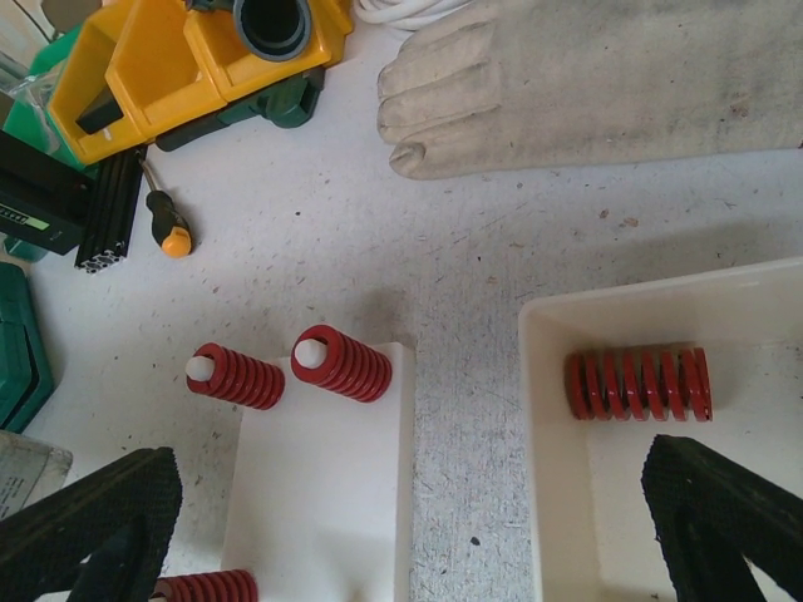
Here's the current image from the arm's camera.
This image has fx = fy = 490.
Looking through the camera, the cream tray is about 19.0cm away.
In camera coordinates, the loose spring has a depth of 19.8cm.
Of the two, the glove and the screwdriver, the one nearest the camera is the glove.
